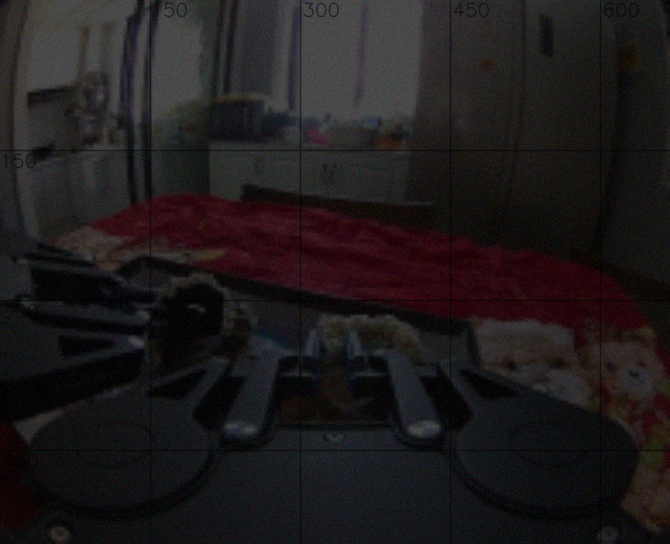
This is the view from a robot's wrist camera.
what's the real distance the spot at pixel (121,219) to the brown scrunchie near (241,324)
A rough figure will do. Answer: About 47 centimetres
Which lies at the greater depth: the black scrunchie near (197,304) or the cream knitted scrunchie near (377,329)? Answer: The black scrunchie
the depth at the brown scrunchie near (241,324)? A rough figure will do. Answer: About 20 centimetres
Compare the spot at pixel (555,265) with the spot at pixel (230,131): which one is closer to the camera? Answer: The spot at pixel (555,265)
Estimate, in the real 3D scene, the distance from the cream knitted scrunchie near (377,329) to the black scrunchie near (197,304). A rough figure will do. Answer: About 11 centimetres
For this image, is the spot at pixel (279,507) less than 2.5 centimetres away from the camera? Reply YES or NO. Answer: NO
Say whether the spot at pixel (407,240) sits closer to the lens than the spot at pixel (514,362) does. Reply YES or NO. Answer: NO
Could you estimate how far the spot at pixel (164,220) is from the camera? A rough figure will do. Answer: About 48 centimetres
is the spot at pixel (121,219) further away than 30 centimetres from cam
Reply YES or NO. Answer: YES
